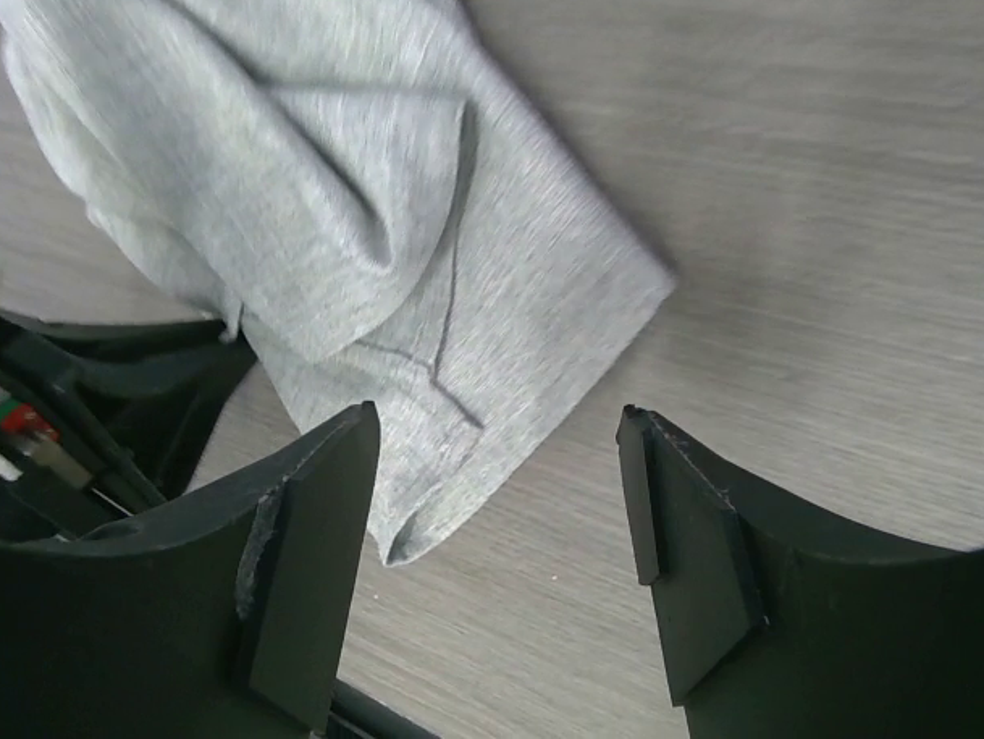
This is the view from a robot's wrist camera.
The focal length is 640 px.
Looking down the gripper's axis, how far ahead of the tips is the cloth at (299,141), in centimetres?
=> 10.7 centimetres.
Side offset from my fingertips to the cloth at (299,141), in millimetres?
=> 69 millimetres left.
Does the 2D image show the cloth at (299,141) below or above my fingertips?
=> Above.
